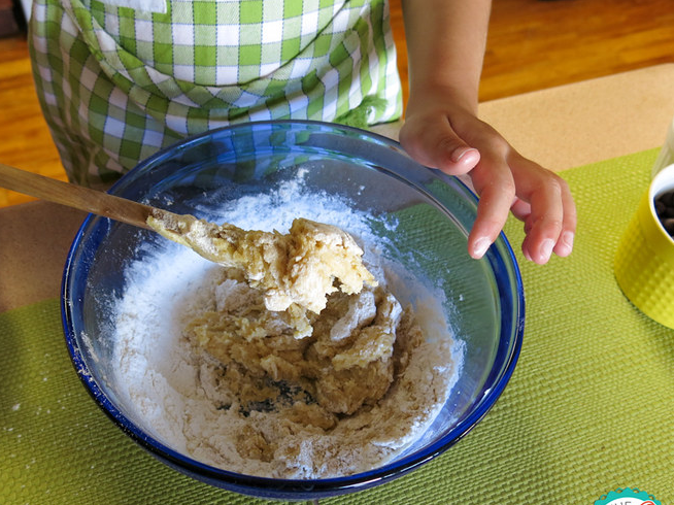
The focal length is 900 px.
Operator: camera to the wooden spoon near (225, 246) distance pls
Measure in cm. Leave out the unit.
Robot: 50.2
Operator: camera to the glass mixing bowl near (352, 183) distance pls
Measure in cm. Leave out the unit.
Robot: 59.1
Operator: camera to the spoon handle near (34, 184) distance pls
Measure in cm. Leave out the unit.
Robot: 48.0
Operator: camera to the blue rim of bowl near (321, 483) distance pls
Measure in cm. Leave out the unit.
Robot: 43.3
